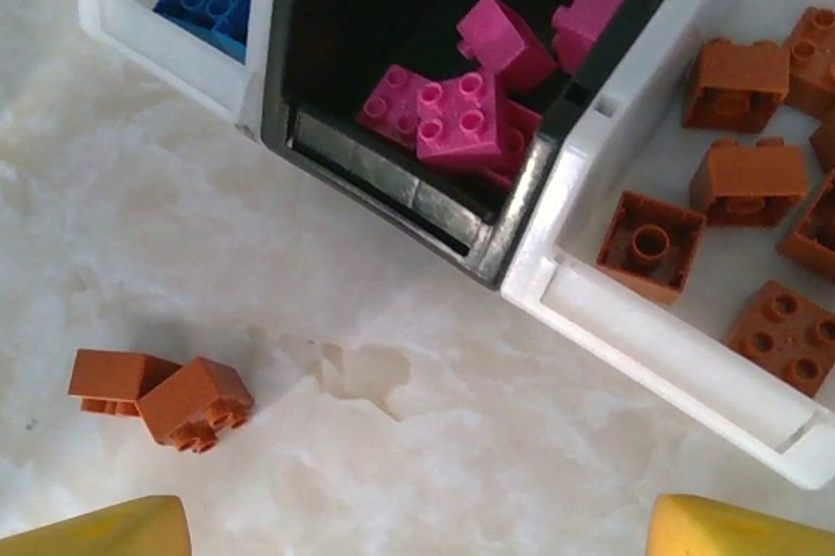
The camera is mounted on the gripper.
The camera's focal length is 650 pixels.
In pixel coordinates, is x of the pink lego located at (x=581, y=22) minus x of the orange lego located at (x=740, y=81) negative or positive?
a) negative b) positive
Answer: a)
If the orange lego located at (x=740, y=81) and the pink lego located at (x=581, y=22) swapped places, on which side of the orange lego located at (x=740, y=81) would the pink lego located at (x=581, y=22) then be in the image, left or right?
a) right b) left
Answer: a)
